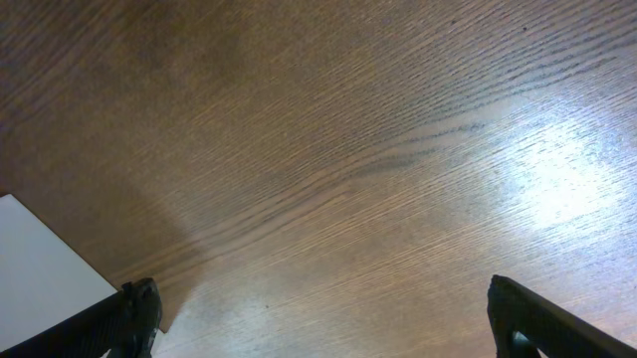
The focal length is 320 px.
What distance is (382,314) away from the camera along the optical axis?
0.29 meters

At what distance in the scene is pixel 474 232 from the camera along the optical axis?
0.25 m

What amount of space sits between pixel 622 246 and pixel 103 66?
39.6 centimetres

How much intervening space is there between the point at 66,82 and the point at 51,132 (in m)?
0.04

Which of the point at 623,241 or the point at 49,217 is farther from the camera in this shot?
the point at 49,217

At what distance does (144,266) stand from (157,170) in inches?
4.02

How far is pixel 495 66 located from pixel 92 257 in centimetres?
35.4

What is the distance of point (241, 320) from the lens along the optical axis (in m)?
0.31

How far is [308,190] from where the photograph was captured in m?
0.24

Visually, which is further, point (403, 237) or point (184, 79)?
point (403, 237)

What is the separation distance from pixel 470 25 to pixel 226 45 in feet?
0.48

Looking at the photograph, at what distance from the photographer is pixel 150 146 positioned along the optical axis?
0.23 meters

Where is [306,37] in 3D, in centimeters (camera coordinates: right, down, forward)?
(-0.6, -8.5, 19.5)

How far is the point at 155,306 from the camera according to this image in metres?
0.09

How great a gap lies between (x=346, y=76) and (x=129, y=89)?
0.15 meters

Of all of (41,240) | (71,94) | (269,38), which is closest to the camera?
(269,38)

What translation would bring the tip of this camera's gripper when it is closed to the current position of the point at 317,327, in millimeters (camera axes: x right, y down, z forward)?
(2, 109, 213)

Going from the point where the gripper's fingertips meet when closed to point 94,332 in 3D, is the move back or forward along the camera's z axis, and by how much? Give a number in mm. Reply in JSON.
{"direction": "back", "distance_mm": 27}

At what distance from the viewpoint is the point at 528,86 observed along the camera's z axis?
197 mm

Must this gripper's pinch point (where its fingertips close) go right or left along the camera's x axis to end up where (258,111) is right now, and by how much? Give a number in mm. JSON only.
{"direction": "left", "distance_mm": 38}

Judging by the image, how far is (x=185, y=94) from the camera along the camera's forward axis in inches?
8.51

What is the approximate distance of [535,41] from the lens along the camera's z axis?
0.611 ft

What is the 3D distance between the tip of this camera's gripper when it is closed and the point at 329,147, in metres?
0.14

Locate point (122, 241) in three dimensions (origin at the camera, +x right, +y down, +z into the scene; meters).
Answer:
(-0.167, 0.055, 0.278)

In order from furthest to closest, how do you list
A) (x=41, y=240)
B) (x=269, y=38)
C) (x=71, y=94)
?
(x=41, y=240)
(x=71, y=94)
(x=269, y=38)

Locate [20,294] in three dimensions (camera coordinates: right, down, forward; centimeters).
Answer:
(-21.9, 8.7, 23.8)

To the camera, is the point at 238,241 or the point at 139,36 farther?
the point at 238,241
